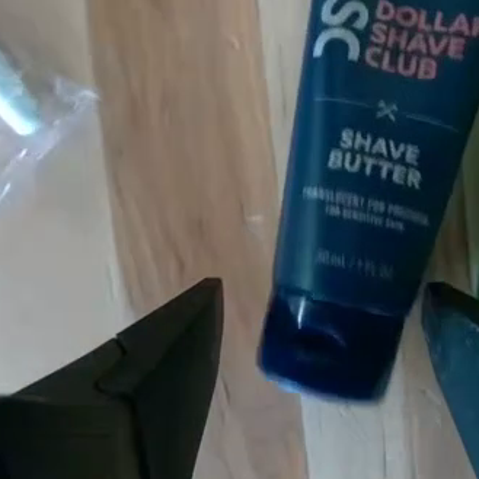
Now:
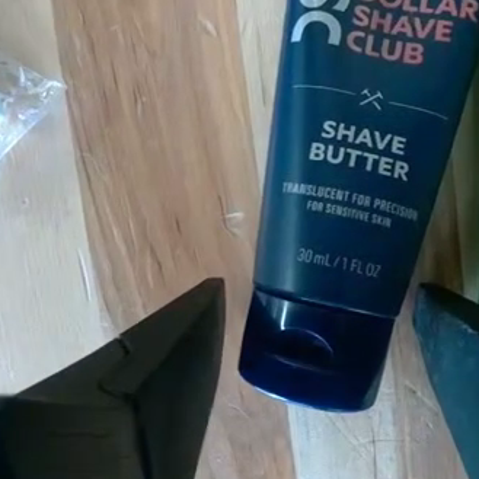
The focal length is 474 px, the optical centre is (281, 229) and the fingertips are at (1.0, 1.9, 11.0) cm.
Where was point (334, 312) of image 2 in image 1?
[349, 310]
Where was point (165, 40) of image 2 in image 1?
[191, 52]
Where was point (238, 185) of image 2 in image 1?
[259, 190]
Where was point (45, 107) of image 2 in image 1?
[78, 115]
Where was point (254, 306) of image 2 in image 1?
[274, 304]
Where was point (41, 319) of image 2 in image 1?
[69, 316]
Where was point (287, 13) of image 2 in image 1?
[309, 30]
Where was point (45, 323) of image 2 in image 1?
[73, 320]
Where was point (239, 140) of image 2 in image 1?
[261, 148]
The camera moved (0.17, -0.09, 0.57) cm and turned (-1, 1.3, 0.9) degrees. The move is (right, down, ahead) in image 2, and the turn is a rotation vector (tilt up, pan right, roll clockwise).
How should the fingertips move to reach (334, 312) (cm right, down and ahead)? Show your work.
Match in image 1: (349, 310)
Lens distortion: small, but there's too little parallax to triangulate reliably
Depth: about 8.3 cm
Right of the camera = (x - centre x) * depth / focal length = (334 - 281) * 8.3 / 474 = 0.9 cm
Down from the camera = (y - centre y) * depth / focal length = (312 - 229) * 8.3 / 474 = 1.5 cm
From the fingertips = (right, down, depth) - fingertips = (0.9, 1.5, 8.3) - (1.0, 1.9, 11.0) = (-0.1, -0.4, -2.7) cm
Between the fingers? maybe
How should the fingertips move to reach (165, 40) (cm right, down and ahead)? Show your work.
Match in image 1: (191, 52)
Lens distortion: small, but there's too little parallax to triangulate reliably
Depth: about 10.6 cm
Right of the camera = (x - centre x) * depth / focal length = (165 - 281) * 10.6 / 474 = -2.6 cm
Down from the camera = (y - centre y) * depth / focal length = (40 - 229) * 10.6 / 474 = -4.2 cm
From the fingertips = (right, down, depth) - fingertips = (-2.6, -4.2, 10.6) - (1.0, 1.9, 11.0) = (-3.6, -6.1, -0.4) cm
Between the fingers? no
